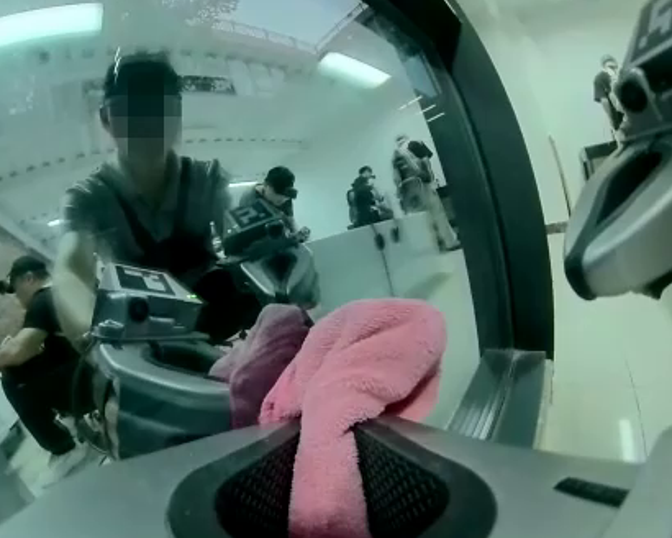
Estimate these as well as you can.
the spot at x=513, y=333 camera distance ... 48.7 cm.
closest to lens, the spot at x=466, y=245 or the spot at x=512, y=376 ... The spot at x=512, y=376.
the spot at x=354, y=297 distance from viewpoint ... 118.1 cm.
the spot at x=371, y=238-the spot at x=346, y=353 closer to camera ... The spot at x=346, y=353.
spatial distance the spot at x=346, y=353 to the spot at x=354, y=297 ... 108.5 cm.
